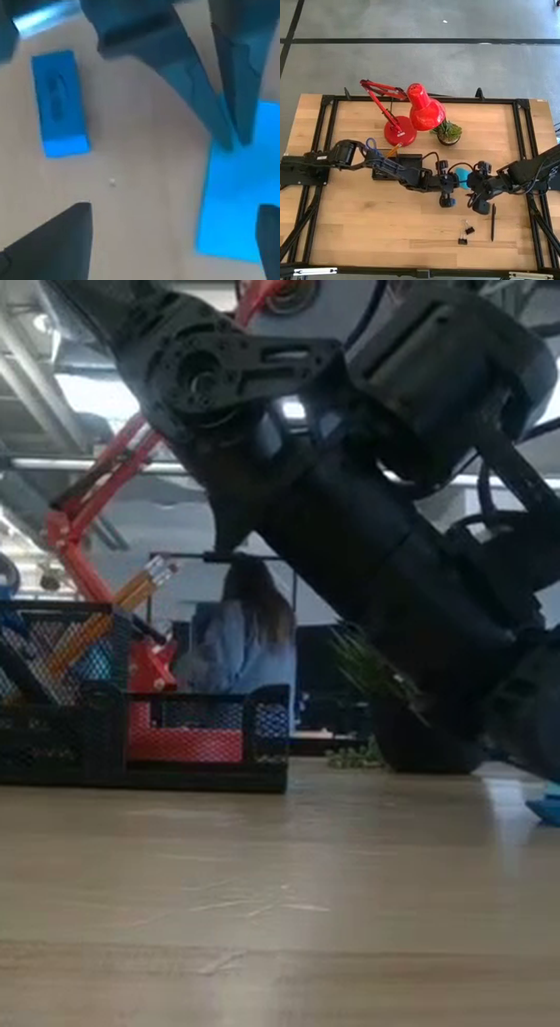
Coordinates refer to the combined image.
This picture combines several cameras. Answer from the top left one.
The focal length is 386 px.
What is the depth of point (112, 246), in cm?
17.3
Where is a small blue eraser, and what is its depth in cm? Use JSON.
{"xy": [58, 101], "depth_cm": 17.7}
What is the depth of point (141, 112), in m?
0.184
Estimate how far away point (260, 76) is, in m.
0.153
